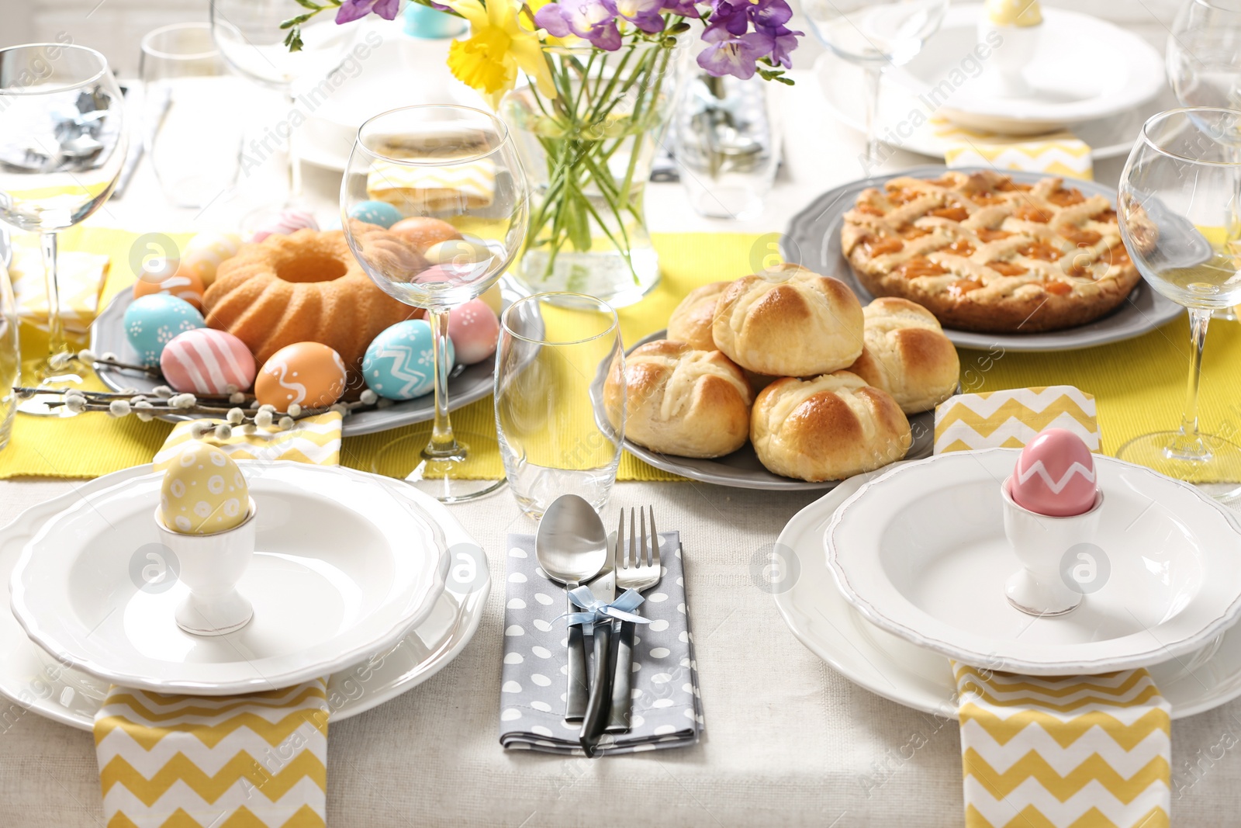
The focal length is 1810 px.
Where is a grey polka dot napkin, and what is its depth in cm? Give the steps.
Pixel: (550, 666)
Opposite edges: (506, 643), (696, 683)
Apparent size = √((696 − 506)² + (683 − 643)²) = 194 px
Physical size ≈ 10.1 cm
Depth = focal length × physical size / apparent size = 1810 × 10.1 / 194 = 94.2 cm
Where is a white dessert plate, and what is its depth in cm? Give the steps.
Pixel: (293, 581)
Opposite edges: (14, 608), (446, 559)
Apparent size = √((446 − 14)² + (608 − 559)²) = 435 px
Physical size ≈ 22.9 cm
Depth = focal length × physical size / apparent size = 1810 × 22.9 / 435 = 95.3 cm
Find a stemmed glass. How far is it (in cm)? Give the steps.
Pixel: (448, 221)
Opposite edges: (433, 105), (448, 500)
Apparent size = √((448 − 433)² + (500 − 105)²) = 395 px
Physical size ≈ 22.4 cm
Depth = focal length × physical size / apparent size = 1810 × 22.4 / 395 = 102.6 cm
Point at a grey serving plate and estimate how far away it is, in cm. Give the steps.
Pixel: (351, 427)
Opposite edges: (91, 345), (482, 397)
Apparent size = √((482 − 91)² + (397 − 345)²) = 394 px
Physical size ≈ 25.4 cm
Depth = focal length × physical size / apparent size = 1810 × 25.4 / 394 = 116.7 cm
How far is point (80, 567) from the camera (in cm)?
94.8
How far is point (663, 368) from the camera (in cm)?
108.6
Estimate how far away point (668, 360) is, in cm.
109.9
